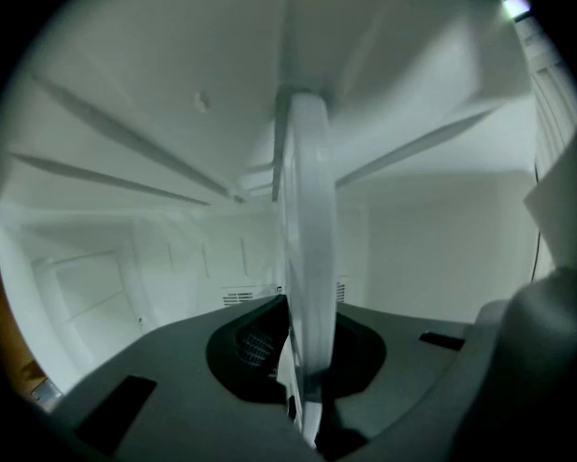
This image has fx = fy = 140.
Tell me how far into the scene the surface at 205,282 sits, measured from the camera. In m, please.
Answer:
0.183 m, roughly.
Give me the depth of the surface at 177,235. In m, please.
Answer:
I'd say 0.174 m.
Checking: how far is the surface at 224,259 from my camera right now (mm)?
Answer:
The depth is 186 mm.
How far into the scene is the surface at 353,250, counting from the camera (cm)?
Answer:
About 21.3 cm.
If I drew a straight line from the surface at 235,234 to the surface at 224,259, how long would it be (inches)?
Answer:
They're about 1.5 in apart.
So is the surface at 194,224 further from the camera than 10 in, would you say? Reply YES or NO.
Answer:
NO.
